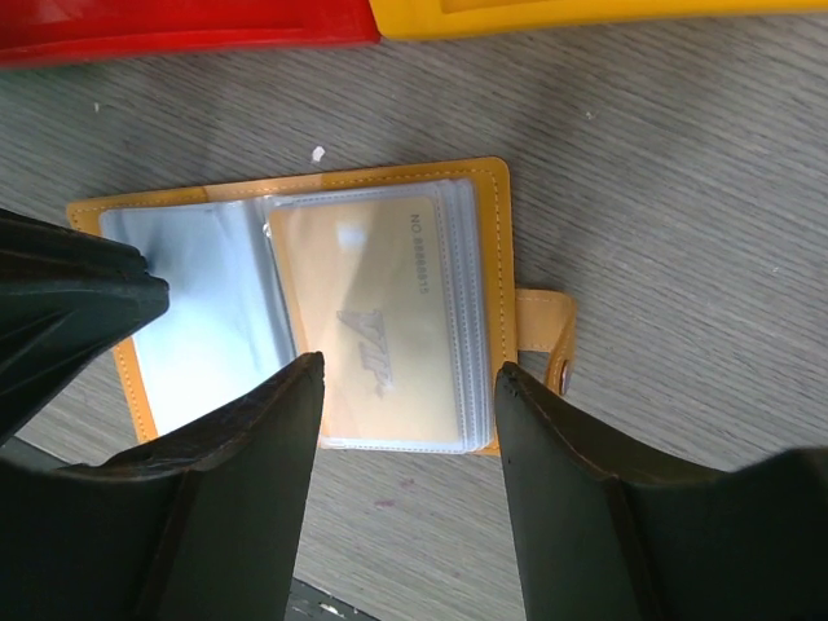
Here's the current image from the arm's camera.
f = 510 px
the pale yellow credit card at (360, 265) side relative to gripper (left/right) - left
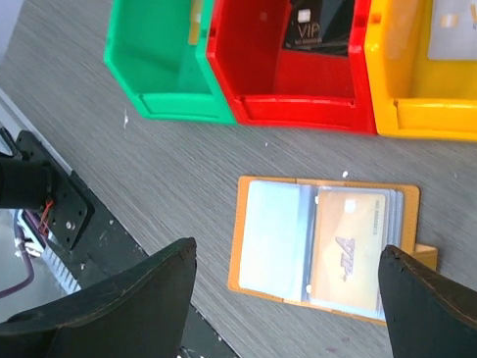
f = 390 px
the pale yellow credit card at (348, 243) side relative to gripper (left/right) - right
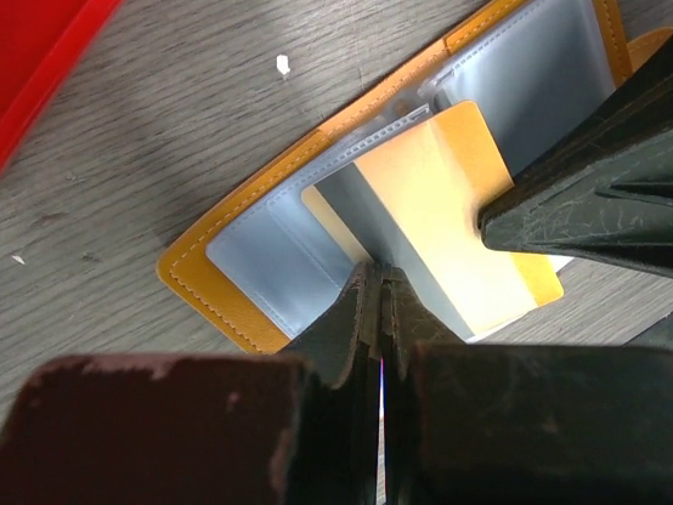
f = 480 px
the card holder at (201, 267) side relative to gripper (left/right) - left
